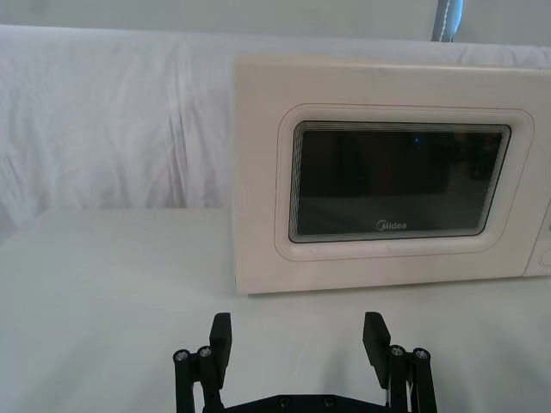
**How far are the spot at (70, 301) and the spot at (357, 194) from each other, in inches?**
13.3 in

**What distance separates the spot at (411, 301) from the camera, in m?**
0.385 m

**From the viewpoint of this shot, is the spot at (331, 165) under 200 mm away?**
No

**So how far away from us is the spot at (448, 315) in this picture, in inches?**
14.3 in

